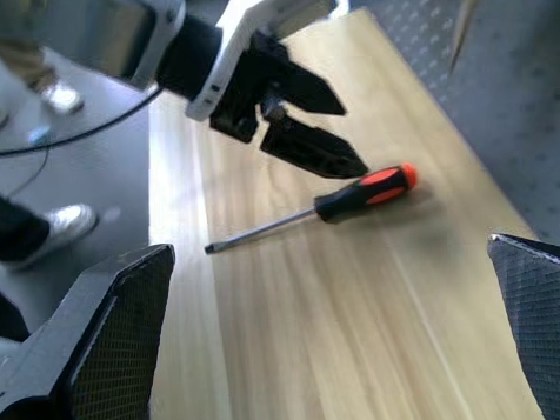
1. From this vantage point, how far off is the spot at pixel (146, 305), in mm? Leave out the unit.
84
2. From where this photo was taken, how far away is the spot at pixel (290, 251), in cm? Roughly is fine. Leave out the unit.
37
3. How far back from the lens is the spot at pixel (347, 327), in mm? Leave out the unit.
312
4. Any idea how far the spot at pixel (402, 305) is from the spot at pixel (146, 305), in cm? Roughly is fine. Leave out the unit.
26
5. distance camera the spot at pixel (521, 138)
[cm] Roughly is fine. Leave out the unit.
31
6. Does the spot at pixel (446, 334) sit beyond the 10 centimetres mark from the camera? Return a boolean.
True
